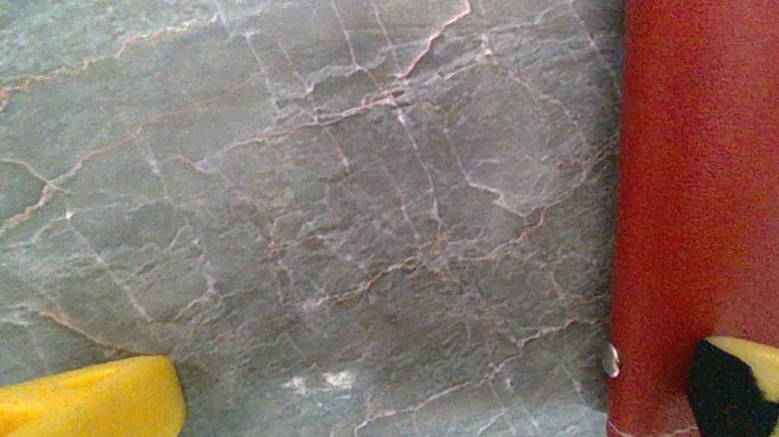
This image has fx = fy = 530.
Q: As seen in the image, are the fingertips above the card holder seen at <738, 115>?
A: No.
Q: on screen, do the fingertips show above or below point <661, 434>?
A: Above.
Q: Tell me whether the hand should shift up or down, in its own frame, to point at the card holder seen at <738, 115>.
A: Up.
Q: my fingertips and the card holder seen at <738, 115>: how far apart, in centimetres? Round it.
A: 7 cm.
